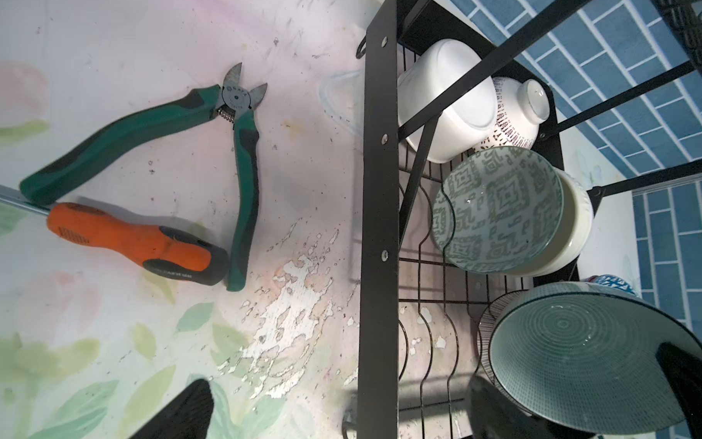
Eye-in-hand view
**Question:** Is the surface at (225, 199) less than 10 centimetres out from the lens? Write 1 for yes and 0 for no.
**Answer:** 0

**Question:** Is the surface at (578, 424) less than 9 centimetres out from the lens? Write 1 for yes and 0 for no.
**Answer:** 0

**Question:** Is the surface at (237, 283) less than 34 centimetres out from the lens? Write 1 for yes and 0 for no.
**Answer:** 1

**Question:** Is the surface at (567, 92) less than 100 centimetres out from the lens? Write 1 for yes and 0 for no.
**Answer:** 1

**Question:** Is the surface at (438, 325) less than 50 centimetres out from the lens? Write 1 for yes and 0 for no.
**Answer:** 1

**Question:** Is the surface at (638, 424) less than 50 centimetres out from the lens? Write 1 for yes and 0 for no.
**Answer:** 1

